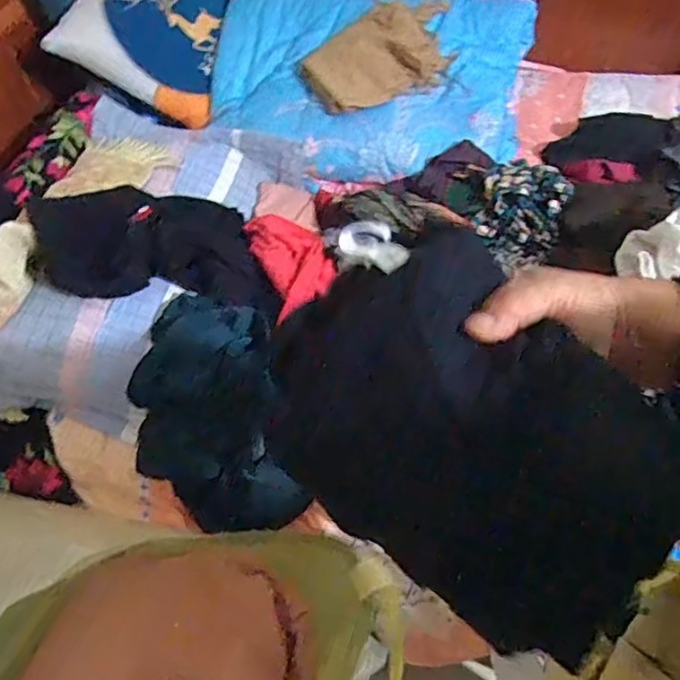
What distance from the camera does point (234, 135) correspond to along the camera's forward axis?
1156 millimetres

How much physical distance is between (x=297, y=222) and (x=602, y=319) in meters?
0.856

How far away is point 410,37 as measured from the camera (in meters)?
1.122

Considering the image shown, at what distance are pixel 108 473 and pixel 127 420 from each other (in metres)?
0.086

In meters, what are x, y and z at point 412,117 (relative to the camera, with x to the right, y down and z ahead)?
(0.142, -0.440, 1.136)

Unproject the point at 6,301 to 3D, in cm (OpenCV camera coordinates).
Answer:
(-49.7, -5.8, 88.4)

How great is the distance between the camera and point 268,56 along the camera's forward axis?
126.1 centimetres

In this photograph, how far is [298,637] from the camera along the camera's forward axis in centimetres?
60.5

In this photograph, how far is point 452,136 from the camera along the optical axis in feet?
3.637

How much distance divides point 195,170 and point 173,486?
1.886 feet

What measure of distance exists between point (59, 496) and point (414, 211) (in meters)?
0.745

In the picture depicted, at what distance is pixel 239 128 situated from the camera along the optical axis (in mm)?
1155

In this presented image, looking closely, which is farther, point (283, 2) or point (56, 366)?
point (283, 2)

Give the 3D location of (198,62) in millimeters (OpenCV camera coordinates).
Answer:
(-295, -582, 1207)

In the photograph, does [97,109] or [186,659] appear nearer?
[186,659]

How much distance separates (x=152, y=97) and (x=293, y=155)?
330 millimetres

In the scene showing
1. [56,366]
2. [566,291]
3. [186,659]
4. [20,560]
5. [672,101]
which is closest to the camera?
[566,291]

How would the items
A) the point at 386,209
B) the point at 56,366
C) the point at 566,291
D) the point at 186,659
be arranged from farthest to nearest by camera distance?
1. the point at 386,209
2. the point at 56,366
3. the point at 186,659
4. the point at 566,291

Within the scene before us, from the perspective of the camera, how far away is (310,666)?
59.5 centimetres

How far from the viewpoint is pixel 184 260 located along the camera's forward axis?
3.122 ft

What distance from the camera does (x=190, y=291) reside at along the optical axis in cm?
96.1

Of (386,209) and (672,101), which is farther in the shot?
(672,101)

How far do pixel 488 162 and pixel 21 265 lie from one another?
0.815m
